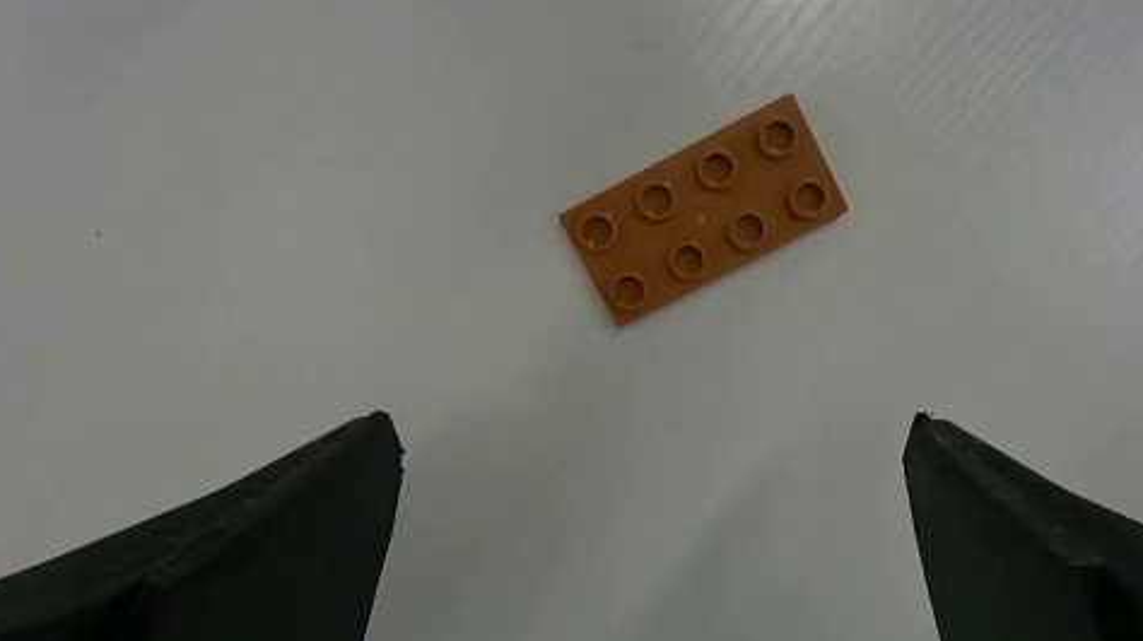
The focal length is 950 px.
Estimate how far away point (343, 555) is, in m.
0.128
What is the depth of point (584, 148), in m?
0.232
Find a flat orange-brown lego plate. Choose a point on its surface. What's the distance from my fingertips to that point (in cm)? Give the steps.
Where the fingertips would meet: at (648, 444), depth ≈ 14.9 cm
Flat orange-brown lego plate: at (710, 213), depth ≈ 22.7 cm
Forward = object depth - fingertip depth = 22.7 - 14.9 = 7.8 cm
Right of the fingertips ≈ 1.1 cm
Down from the fingertips ≈ -4.6 cm
Straight-line distance = √(forward² + right² + down²) = √(7.8² + 1.1² + (-4.6)²) = 9.1 cm
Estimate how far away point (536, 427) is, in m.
0.246
